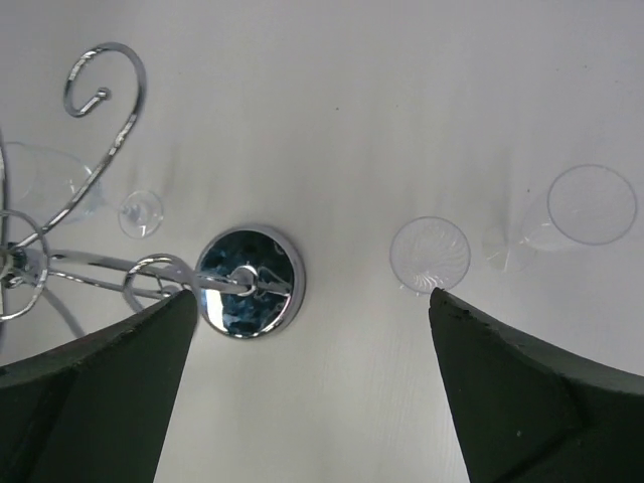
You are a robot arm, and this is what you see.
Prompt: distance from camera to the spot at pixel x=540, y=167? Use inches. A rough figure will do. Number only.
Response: 18

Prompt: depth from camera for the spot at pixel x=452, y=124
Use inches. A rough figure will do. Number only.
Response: 19

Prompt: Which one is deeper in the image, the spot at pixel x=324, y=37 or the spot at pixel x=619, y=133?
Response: spot at pixel x=324, y=37

